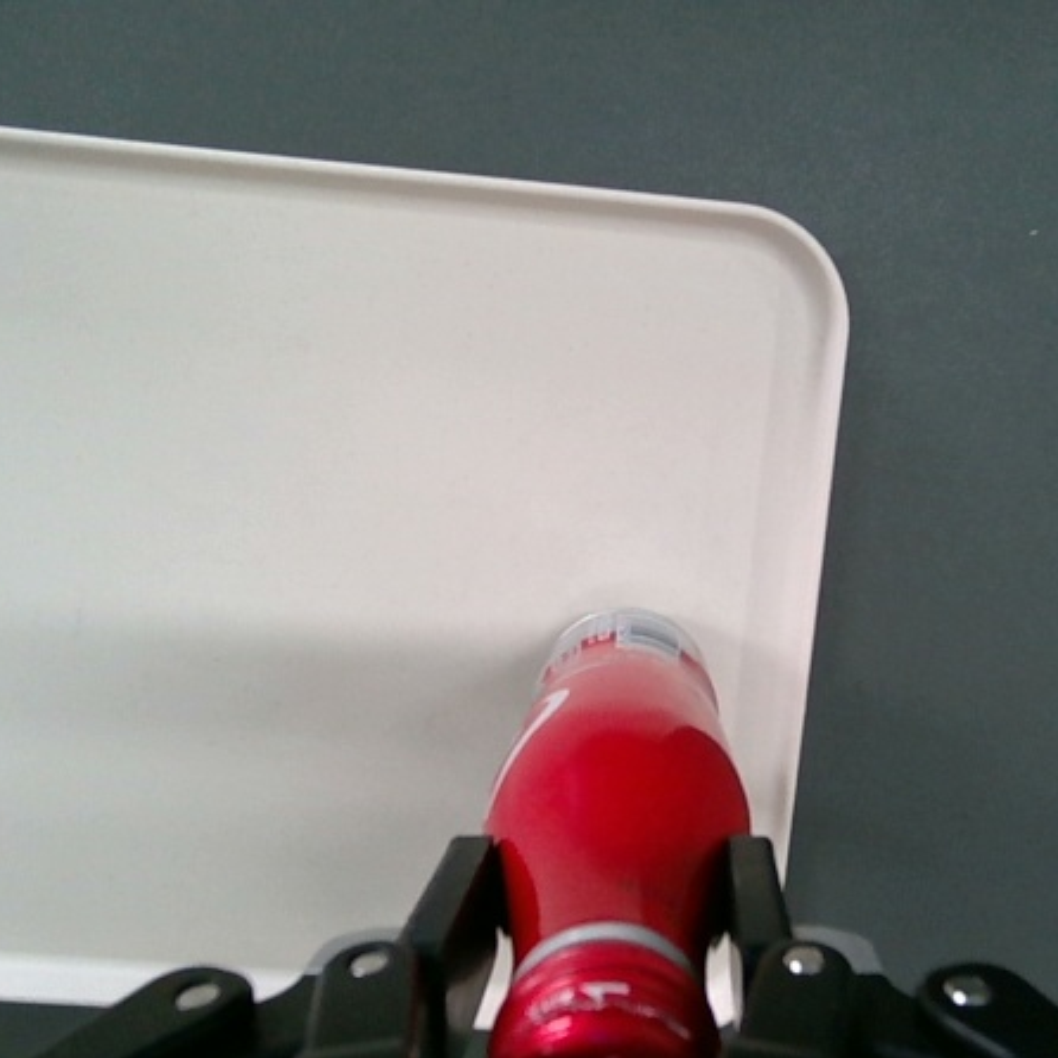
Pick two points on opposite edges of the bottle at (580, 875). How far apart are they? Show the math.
Actual span ≈ 3.1 cm
Edge pixels: (503, 874), (716, 877)
Apparent span = √((716 − 503)² + (877 − 874)²) = 213 px
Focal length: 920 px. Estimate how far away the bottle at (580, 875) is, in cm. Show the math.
Distance from the camera = focal length × actual span / apparent span = 920 × 3.1 / 213 = 13.4 cm
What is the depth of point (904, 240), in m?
0.278
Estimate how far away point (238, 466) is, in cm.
27.4
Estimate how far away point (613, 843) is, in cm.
12.8
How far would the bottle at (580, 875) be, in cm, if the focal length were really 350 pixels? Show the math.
Distance from the camera = focal length × actual span / apparent span = 350 × 3.1 / 213 = 5.1 cm
